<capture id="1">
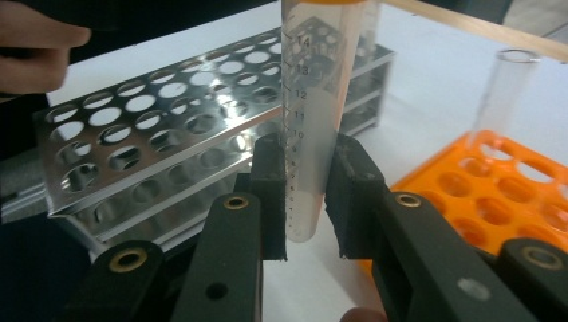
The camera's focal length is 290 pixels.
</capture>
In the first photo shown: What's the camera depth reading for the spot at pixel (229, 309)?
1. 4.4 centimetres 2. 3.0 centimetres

1.

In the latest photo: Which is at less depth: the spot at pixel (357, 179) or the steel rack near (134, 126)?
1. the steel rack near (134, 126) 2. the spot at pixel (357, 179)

2.

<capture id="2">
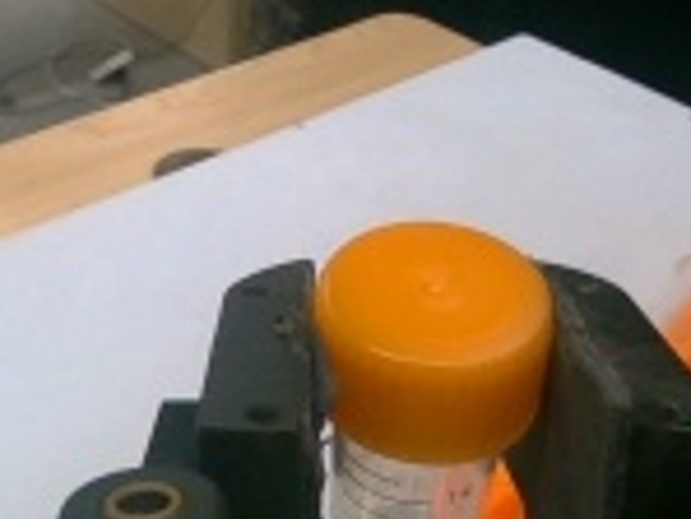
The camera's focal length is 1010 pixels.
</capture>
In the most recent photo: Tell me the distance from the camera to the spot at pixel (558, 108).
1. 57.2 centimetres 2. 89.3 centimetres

1.

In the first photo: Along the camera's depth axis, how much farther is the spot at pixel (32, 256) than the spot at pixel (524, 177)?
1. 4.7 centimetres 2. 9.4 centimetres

2.

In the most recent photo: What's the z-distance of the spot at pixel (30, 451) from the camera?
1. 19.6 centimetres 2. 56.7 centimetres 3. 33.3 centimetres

3.

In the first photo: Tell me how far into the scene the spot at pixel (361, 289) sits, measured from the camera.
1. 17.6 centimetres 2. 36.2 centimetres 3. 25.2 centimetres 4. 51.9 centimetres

1.

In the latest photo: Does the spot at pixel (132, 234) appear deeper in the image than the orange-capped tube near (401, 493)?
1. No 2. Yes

2.

